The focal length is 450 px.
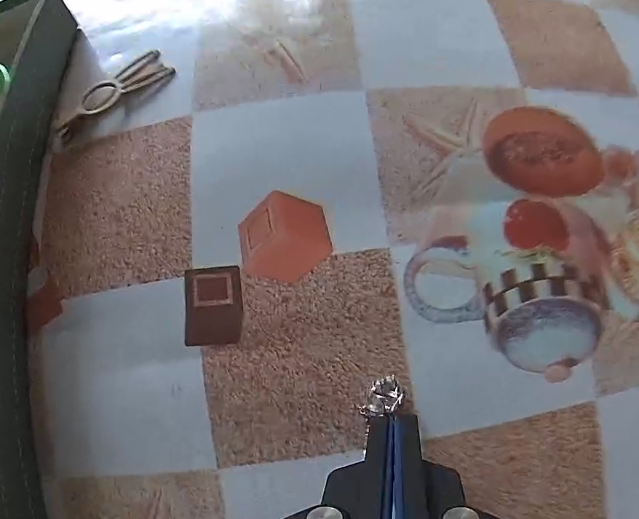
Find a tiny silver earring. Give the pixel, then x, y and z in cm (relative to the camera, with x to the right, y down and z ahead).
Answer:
[386,396], at (2.0, 4.3, 13.4)

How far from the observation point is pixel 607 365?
133mm

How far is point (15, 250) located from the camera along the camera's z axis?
0.470 feet

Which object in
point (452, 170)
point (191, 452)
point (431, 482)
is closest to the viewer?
point (431, 482)

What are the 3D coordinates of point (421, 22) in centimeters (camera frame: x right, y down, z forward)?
(4.0, -10.6, 17.4)

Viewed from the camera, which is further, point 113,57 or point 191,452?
point 113,57

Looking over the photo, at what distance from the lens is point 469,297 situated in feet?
0.464

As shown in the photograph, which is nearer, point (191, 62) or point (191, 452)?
point (191, 452)

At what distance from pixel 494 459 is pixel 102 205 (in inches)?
6.52

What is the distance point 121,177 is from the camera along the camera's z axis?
0.158 meters

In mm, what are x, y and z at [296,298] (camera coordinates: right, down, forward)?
(-7, 12, 144)

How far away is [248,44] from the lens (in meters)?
0.173

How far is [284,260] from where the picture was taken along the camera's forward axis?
0.147 m

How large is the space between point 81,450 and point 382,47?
191mm

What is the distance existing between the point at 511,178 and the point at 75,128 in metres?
0.177

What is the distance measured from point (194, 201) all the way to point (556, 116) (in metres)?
0.145

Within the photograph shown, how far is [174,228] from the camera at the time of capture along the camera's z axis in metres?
0.152

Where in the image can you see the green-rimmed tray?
[7,252]

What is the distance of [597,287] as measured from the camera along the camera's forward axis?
0.462 ft
